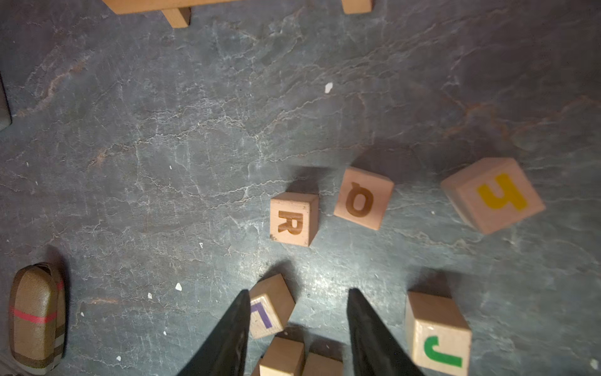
How far is the letter blocks at (295, 219) from where the fingertips are? I need it in centimeters.
5.9 centimetres
